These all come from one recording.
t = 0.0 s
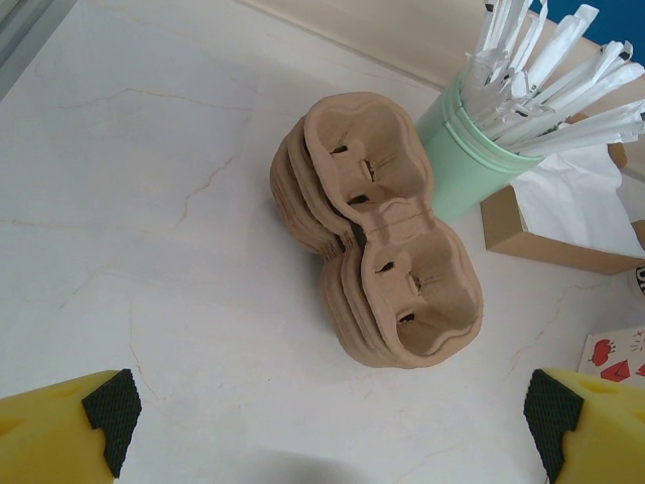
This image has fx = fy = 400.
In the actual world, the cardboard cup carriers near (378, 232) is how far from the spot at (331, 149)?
0.090 meters
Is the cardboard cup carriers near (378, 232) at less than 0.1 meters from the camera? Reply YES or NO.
NO
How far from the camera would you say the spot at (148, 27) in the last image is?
Maybe 0.432 meters.
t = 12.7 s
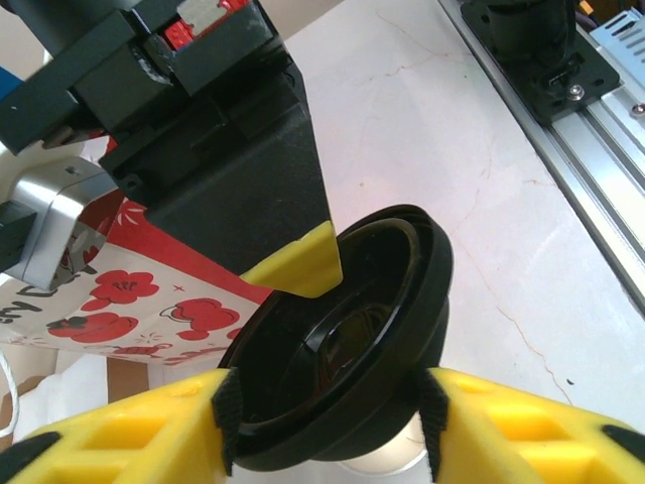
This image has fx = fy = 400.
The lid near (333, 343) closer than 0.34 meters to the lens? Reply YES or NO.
YES
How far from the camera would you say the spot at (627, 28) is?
Estimated at 0.358 meters.
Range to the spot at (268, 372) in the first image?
Approximately 0.338 meters.
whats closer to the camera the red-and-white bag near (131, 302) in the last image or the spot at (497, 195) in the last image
That's the red-and-white bag near (131, 302) in the last image.
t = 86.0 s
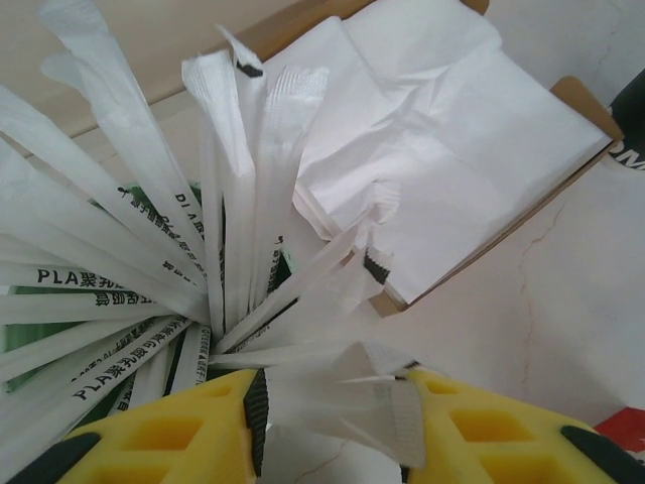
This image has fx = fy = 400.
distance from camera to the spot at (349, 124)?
It's roughly 0.279 meters from the lens.
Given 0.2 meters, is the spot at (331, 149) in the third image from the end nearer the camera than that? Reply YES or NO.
NO
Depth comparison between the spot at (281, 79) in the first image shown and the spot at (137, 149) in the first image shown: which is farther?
That's the spot at (281, 79) in the first image shown.
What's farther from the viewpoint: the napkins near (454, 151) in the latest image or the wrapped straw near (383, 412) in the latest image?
I'd go with the napkins.
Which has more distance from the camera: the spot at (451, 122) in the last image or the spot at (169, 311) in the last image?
Probably the spot at (451, 122) in the last image.
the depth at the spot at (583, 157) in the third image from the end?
The depth is 0.530 meters.
